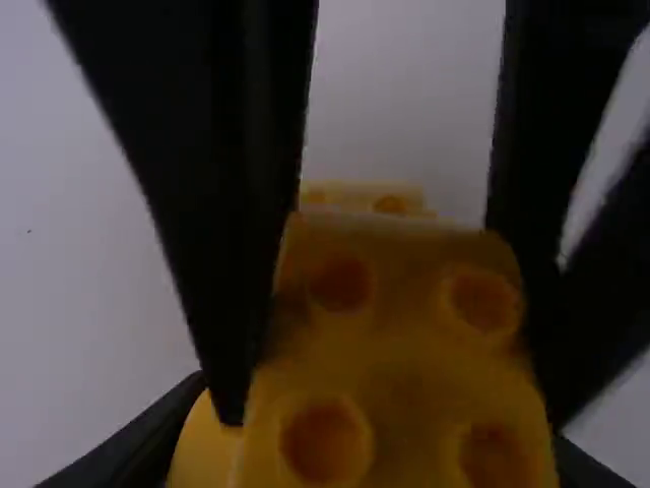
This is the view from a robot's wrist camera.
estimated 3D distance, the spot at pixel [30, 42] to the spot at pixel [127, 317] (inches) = 7.4
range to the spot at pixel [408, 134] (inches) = 6.5
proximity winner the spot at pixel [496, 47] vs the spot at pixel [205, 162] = spot at pixel [205, 162]
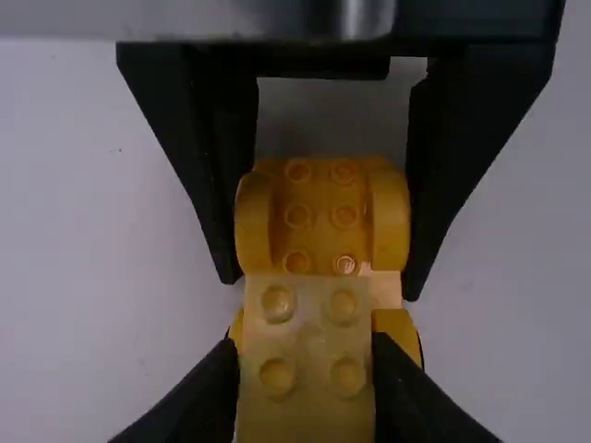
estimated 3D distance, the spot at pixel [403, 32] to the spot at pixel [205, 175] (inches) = 2.4
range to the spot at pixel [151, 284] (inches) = 5.6
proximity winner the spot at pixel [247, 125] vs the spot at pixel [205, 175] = spot at pixel [205, 175]
